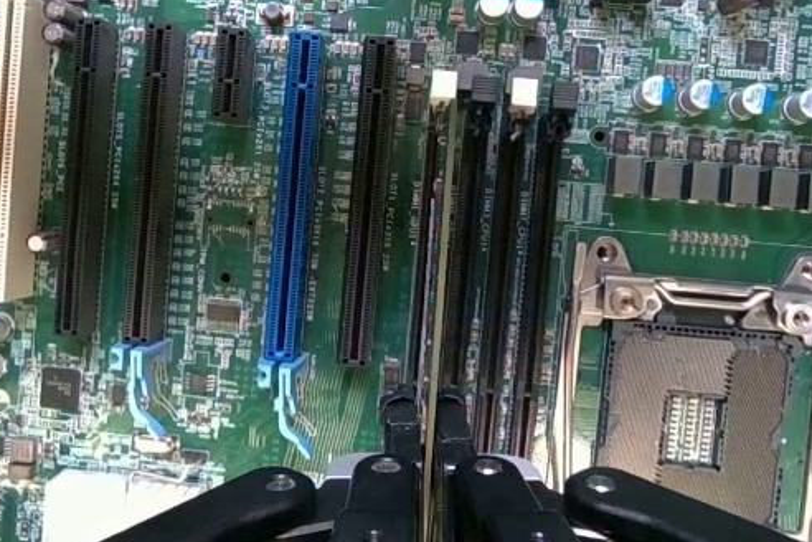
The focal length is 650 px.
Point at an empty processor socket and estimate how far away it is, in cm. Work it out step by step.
Position in the image: (695, 407)
Opposite edges: (606, 410), (775, 430)
Apparent span = √((775 − 606)² + (430 − 410)²) = 170 px
Actual span ≈ 4.7 cm
Depth = focal length × actual span ÷ apparent span = 650 × 4.7 ÷ 170 = 18.0 cm
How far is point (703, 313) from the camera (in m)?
0.180
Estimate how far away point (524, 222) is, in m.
0.182
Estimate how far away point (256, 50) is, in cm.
18.8
